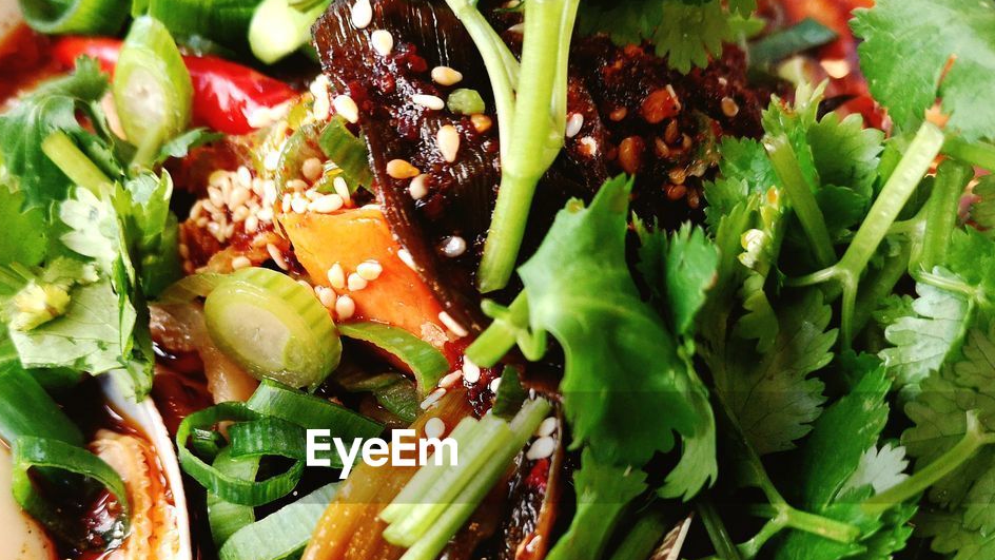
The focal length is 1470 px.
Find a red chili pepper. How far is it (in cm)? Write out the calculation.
Location: (210, 84)
Edge pixels: (56, 43), (293, 98)
Size in pixels = sqrt((293 - 56)^2 + (98 - 43)^2) = 243 px
True size: about 3.2 cm
Depth = focal length * true size / size in pixels = 1470 * 3.2 / 243 = 19.4 cm
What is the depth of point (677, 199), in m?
0.165
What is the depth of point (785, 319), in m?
0.150
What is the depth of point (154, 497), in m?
0.175
